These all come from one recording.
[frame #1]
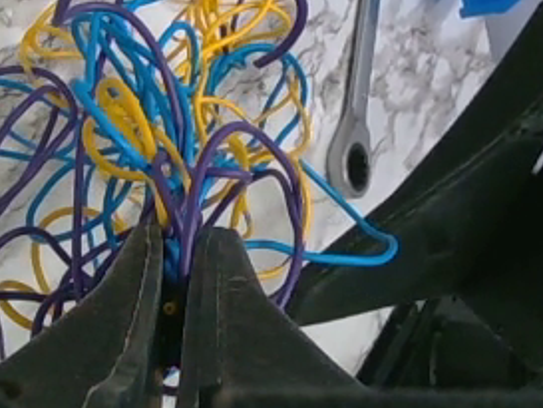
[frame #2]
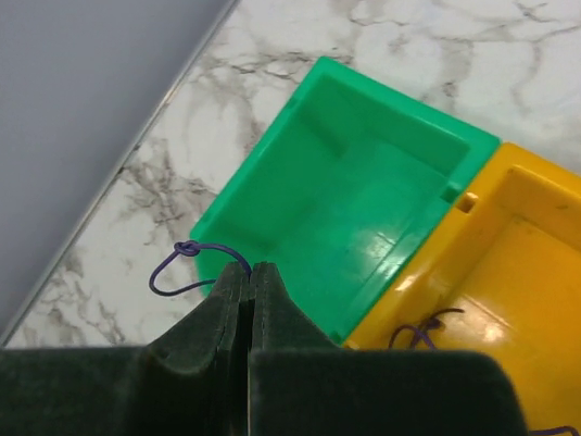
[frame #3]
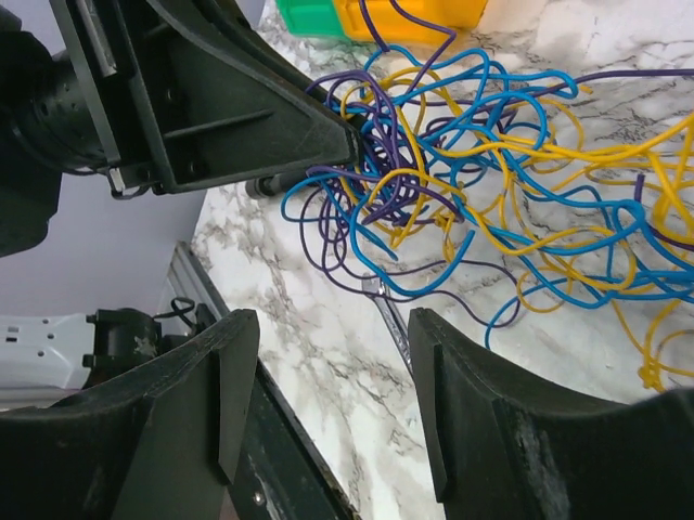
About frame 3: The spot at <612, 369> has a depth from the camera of 19.3cm.
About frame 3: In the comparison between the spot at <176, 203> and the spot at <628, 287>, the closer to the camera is the spot at <628, 287>.
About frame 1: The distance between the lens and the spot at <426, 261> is 23.9cm.
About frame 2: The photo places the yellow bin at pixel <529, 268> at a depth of 24.6cm.
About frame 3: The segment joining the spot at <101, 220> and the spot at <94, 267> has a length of 8.2cm.
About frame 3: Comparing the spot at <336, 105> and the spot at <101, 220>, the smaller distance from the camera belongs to the spot at <336, 105>.
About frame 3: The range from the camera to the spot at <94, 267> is 69.5cm.
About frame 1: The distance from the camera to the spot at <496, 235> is 25.5cm.
